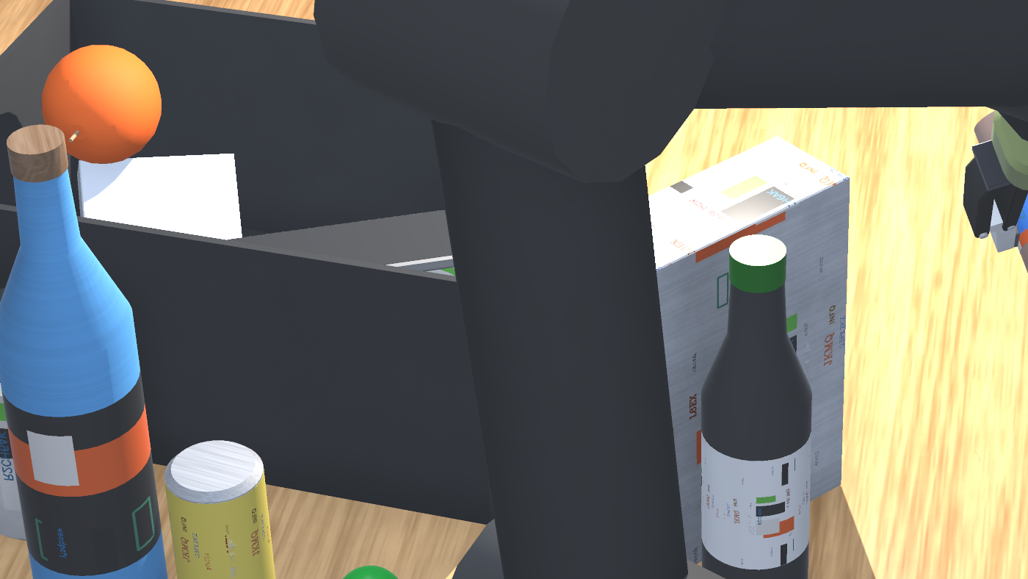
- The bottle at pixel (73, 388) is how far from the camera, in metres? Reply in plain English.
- Along the camera's viewing axis, the bottle at pixel (73, 388) is 1.59 metres out.
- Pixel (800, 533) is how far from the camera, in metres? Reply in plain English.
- Along the camera's viewing axis, pixel (800, 533) is 1.65 metres out.
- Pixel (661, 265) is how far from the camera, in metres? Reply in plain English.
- Along the camera's viewing axis, pixel (661, 265) is 1.58 metres out.
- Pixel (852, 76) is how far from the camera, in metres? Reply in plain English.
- Along the camera's viewing axis, pixel (852, 76) is 1.22 metres out.
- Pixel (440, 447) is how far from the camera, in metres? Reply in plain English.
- Along the camera's viewing axis, pixel (440, 447) is 1.73 metres out.
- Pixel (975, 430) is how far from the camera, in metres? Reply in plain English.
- Along the camera's viewing axis, pixel (975, 430) is 1.81 metres out.
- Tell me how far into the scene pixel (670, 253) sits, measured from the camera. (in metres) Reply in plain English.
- Seen from the camera, pixel (670, 253) lies at a depth of 1.59 metres.
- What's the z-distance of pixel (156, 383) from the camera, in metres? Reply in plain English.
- In camera coordinates, pixel (156, 383) has a depth of 1.78 metres.
